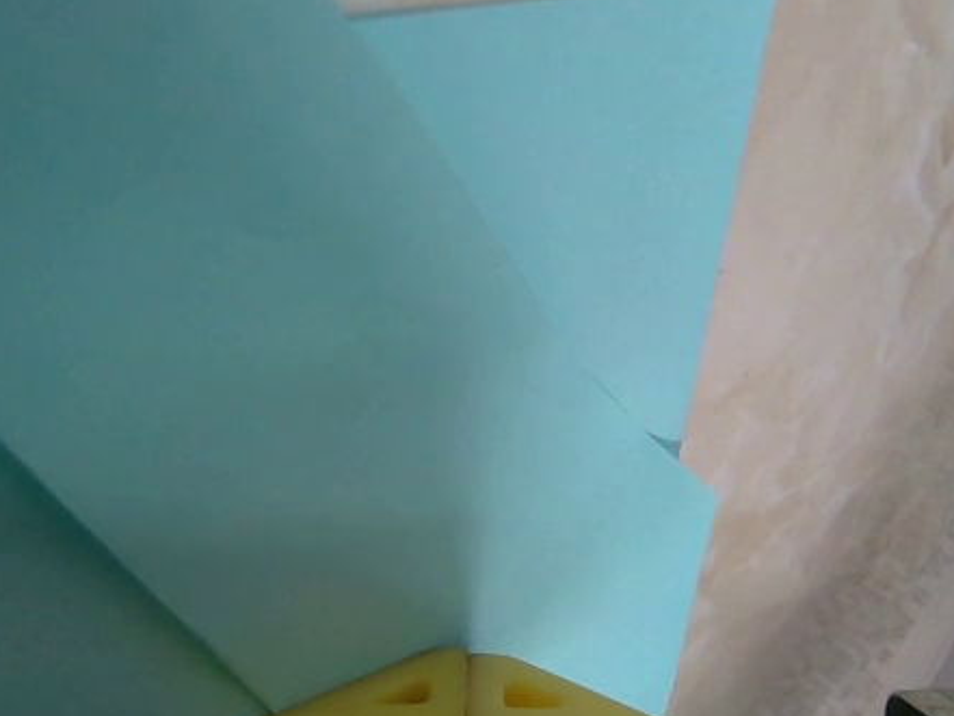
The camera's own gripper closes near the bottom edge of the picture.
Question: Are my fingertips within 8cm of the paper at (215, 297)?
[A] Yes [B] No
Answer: A

